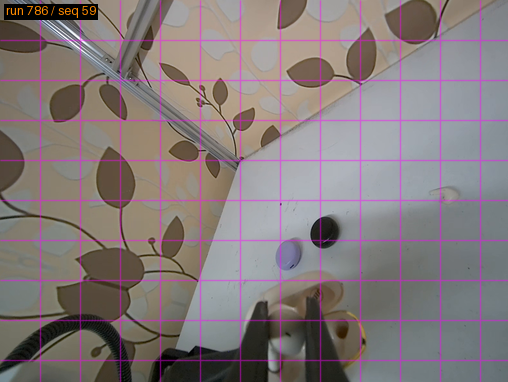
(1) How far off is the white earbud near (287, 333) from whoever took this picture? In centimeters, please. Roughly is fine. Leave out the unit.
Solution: 9
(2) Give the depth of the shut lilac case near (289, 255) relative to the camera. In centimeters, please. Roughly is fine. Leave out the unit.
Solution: 38
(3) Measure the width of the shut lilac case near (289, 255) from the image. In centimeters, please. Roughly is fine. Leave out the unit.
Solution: 5
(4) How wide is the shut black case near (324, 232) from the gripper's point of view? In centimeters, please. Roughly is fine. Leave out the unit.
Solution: 5
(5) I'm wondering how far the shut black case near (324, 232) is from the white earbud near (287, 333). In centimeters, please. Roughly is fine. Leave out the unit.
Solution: 27
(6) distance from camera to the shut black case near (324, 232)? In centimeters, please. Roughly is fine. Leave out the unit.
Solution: 35
